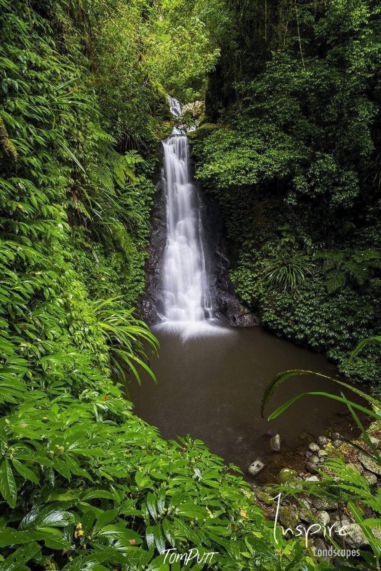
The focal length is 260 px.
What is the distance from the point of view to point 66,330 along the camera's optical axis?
2.14 metres

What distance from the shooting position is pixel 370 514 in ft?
8.89

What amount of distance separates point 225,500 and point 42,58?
13.7 feet

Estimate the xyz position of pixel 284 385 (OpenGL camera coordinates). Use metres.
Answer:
(1.80, -1.92, -4.91)

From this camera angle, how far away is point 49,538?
69 centimetres

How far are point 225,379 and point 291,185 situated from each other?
567 centimetres

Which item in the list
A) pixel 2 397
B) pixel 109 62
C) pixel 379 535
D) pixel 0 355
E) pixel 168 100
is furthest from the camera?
pixel 168 100

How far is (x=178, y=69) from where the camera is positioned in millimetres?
6121

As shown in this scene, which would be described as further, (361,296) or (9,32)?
(361,296)

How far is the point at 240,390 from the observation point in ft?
15.3

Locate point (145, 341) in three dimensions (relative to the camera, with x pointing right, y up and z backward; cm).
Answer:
(-103, -128, -582)

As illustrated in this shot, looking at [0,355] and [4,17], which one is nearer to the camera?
[0,355]

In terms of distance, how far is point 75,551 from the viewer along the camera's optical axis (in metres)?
0.75

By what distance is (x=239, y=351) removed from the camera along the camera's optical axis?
588cm

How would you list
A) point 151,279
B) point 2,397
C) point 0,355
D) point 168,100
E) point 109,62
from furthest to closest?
point 168,100, point 151,279, point 109,62, point 0,355, point 2,397

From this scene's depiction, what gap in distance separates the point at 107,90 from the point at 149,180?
259 centimetres

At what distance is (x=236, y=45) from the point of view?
7.54m

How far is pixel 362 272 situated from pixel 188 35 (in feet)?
21.3

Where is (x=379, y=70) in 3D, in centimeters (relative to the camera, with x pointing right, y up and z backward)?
(420, 477, -568)

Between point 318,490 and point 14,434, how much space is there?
1.20m

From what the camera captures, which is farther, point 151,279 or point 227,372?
point 151,279

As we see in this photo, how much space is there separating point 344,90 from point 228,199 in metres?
3.64

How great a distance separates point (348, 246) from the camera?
672 cm
